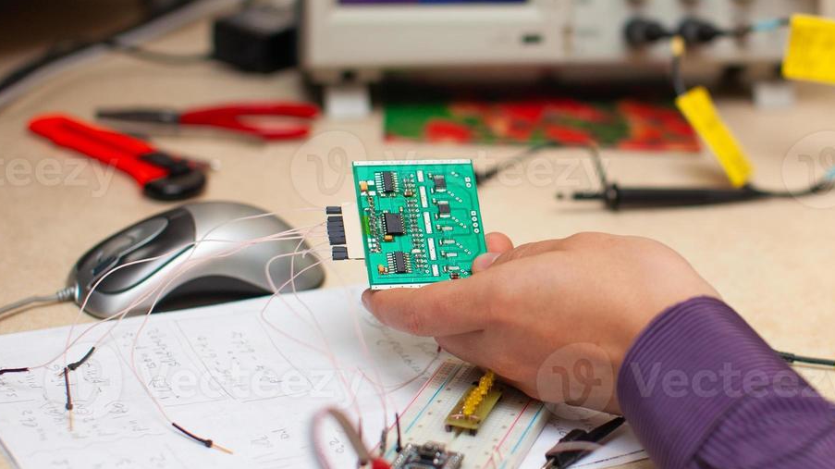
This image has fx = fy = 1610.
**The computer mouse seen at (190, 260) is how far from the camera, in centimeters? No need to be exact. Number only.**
74

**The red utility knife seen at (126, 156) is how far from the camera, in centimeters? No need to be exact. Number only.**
89

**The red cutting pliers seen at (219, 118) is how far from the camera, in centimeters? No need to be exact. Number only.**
94

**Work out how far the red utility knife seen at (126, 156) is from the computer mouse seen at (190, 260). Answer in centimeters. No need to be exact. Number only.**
17

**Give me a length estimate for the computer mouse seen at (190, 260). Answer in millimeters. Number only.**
111

